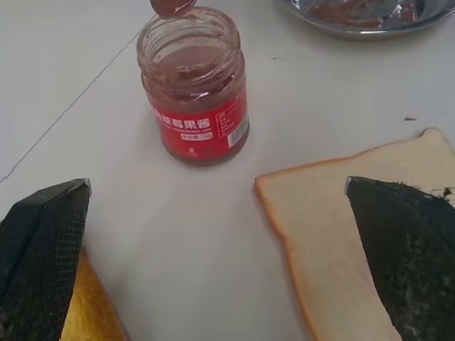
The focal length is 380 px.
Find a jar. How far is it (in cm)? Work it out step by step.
Location: (189, 103)
Edges: (147, 96), (244, 77)
Size in the image = sqrt((244 - 147)^2 + (96 - 77)^2) = 99 px
Real size ≈ 5.3 cm
Depth = focal length * real size / size in the image = 380 * 5.3 / 99 = 20.3 cm
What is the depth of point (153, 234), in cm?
22.4
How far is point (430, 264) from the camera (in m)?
0.067
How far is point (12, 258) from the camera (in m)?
0.063
